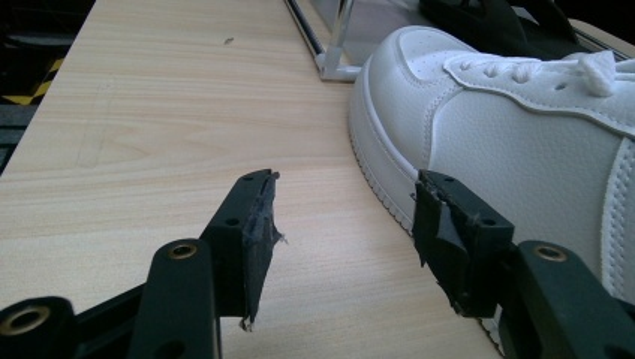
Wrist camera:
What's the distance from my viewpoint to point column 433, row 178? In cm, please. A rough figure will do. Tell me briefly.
Maybe 10 cm.
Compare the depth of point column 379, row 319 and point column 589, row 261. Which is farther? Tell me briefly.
Point column 379, row 319, by depth.
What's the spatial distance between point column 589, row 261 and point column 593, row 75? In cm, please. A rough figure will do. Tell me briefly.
Roughly 6 cm.
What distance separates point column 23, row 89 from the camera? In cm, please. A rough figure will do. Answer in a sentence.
The camera is 110 cm from point column 23, row 89.
